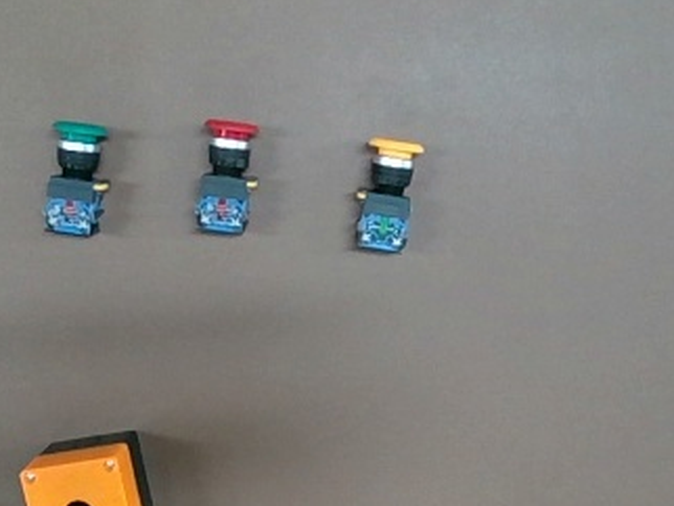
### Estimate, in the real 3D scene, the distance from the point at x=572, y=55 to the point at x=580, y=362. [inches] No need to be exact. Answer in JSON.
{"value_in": 9}

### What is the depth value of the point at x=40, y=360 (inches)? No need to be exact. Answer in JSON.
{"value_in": 24}

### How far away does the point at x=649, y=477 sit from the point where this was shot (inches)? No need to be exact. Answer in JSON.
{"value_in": 25}

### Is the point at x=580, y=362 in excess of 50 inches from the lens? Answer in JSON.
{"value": false}

